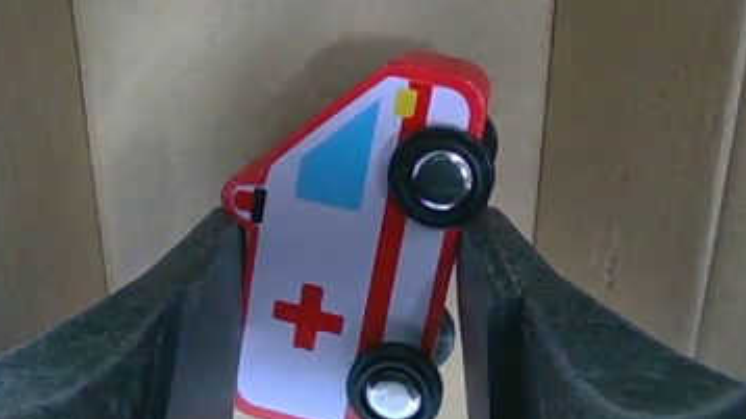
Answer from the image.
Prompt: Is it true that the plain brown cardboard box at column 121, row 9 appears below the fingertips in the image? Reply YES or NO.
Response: NO

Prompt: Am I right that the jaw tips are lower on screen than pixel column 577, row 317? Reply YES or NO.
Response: NO

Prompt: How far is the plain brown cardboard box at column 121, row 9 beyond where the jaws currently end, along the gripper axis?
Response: 2.8 centimeters

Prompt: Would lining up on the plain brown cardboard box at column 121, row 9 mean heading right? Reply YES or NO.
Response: NO

